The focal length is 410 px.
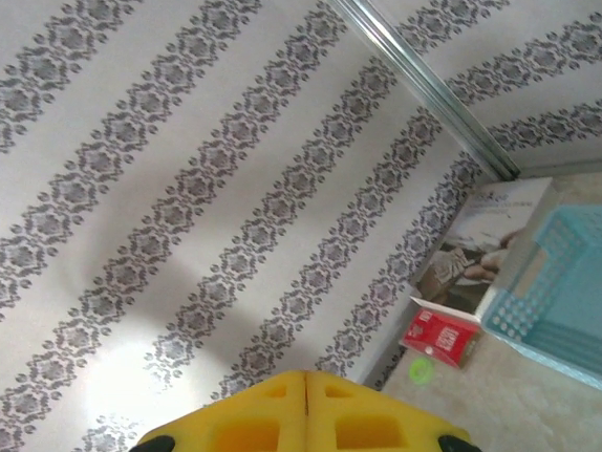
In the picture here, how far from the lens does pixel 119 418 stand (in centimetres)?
65.5

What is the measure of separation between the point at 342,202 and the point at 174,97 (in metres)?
0.339

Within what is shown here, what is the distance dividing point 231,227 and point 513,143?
566 millimetres

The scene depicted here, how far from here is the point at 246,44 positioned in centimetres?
69.2

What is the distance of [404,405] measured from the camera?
7.3cm

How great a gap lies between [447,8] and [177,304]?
63.5 centimetres

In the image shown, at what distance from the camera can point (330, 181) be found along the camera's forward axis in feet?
2.484

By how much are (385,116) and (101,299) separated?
23.21 inches

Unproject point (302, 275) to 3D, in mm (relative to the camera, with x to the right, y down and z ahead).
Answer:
(3, 90, 748)

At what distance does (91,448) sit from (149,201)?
404 millimetres

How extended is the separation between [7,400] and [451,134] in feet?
2.941

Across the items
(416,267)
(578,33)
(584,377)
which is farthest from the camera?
(416,267)

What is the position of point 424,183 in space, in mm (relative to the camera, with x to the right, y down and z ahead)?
(246, -85, 824)

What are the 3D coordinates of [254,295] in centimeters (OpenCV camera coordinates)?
(-8.2, 12.1, 72.0)

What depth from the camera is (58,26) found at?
597 mm

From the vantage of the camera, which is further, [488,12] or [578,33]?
[488,12]

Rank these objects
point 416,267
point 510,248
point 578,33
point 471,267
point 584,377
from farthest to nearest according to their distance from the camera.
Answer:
point 416,267 → point 471,267 → point 510,248 → point 578,33 → point 584,377

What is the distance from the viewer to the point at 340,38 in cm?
74.7

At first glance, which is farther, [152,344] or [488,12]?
[152,344]

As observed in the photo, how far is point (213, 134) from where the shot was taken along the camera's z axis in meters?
0.682

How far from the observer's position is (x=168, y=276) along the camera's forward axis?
67.0 centimetres

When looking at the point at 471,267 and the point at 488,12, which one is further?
the point at 471,267

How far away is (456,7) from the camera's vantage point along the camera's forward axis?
62.9 centimetres
